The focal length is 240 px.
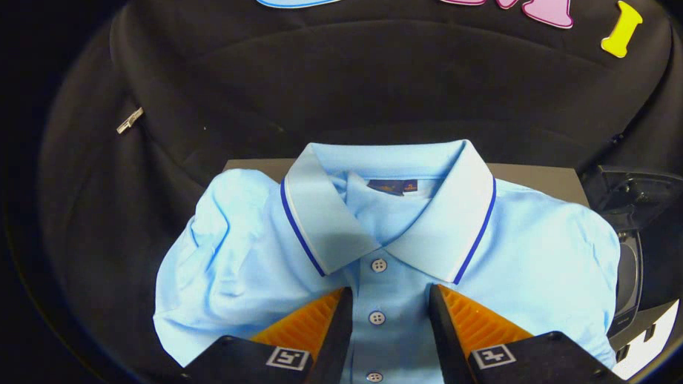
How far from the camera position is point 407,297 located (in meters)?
0.128

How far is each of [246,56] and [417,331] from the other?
26.90 inches

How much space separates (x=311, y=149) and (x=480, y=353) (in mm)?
211

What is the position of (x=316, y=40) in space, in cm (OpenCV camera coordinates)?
(-8.1, -39.8, 45.9)

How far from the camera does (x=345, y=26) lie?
420 millimetres

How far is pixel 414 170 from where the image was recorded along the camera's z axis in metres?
0.195

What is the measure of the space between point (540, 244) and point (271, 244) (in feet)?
0.644

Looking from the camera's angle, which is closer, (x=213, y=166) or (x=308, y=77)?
(x=308, y=77)

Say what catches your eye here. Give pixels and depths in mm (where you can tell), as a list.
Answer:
- grey table (543, 175): 175 mm
- button placket (377, 318): 123 mm
- folded light-blue polo shirt (528, 265): 117 mm
- dark washing machine (627, 265)

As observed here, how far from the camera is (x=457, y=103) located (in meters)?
0.576

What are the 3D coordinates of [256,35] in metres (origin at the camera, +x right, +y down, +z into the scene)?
(-0.231, -0.421, 0.438)

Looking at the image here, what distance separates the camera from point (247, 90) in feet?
1.955

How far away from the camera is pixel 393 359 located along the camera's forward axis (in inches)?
4.13

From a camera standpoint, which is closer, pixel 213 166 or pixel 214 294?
pixel 214 294

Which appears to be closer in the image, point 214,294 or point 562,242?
point 562,242

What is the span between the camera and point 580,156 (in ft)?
2.063

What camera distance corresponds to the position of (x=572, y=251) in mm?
112

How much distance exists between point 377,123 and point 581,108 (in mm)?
697
